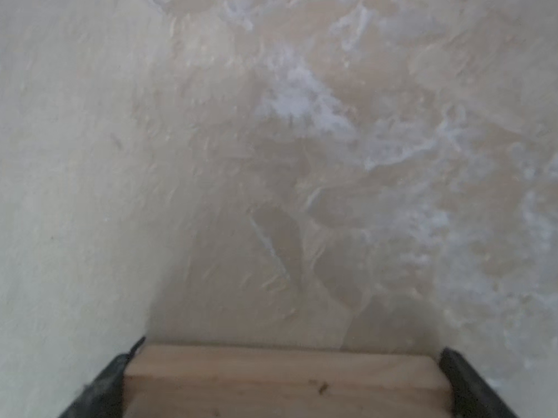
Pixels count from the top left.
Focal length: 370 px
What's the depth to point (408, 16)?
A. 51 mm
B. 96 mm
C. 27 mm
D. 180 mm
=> B
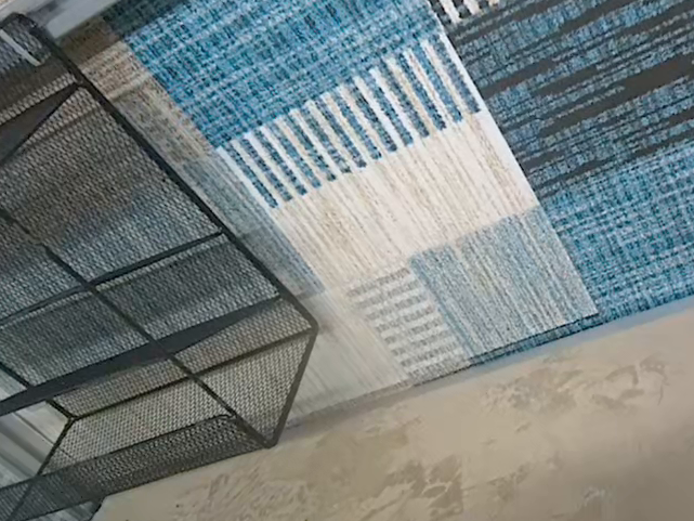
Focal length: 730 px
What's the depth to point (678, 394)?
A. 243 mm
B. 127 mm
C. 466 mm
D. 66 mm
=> C
